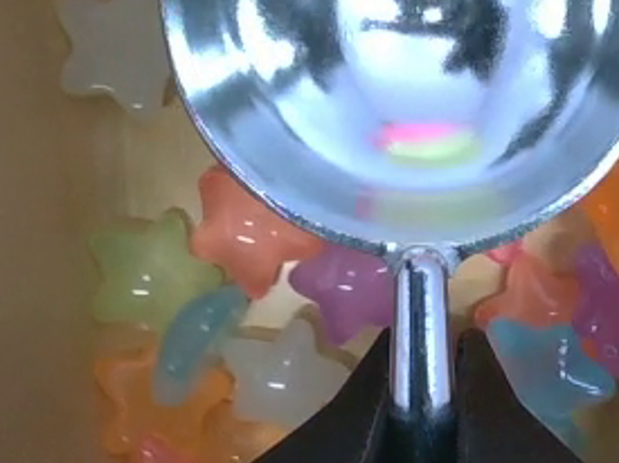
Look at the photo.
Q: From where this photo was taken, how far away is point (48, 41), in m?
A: ~0.146 m
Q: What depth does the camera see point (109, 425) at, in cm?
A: ~15.6 cm
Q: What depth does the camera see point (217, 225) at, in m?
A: ~0.152 m
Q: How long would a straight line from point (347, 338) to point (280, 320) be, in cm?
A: ~1.2 cm
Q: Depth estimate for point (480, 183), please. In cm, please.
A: ~10.4 cm
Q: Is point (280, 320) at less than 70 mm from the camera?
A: No
